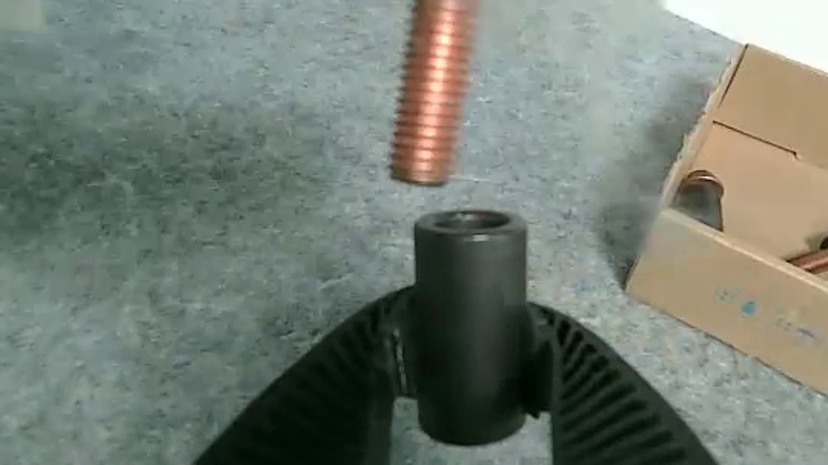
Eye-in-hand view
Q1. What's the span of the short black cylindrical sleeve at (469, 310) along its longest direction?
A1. 40 mm.

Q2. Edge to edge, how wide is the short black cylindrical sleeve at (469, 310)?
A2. 22 mm.

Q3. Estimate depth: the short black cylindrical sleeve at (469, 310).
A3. 112 mm.

